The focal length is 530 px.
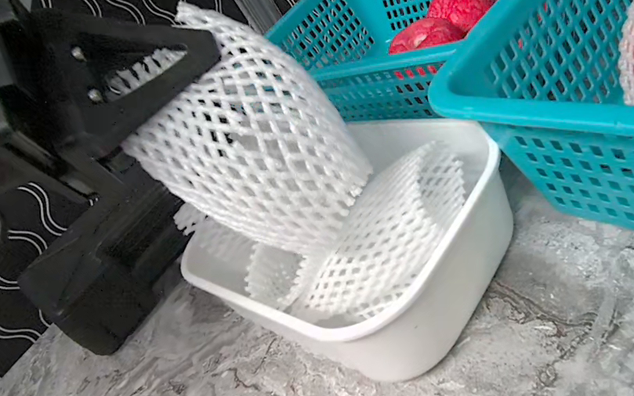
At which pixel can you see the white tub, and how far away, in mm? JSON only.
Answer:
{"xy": [432, 325], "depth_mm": 268}

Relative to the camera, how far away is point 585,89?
32.8 centimetres

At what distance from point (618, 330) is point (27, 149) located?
0.29 meters

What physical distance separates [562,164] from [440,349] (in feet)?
0.37

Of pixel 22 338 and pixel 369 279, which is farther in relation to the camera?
pixel 22 338

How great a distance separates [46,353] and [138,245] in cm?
17.1

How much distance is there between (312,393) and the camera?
1.101 feet

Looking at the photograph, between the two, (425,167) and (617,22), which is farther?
(617,22)

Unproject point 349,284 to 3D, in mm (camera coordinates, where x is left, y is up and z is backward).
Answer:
(-22, -51, -326)

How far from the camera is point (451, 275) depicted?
0.882 feet

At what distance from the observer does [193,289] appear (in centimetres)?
51.8

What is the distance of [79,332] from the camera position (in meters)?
0.50

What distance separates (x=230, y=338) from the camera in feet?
1.41

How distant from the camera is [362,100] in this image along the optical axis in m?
0.45

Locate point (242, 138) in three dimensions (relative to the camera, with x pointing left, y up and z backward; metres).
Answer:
(0.037, 0.028, -0.286)

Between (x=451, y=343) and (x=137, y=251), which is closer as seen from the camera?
(x=451, y=343)

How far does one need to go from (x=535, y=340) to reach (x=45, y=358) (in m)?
0.52

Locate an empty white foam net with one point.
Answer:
(254,146)

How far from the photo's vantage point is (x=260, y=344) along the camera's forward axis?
0.40m
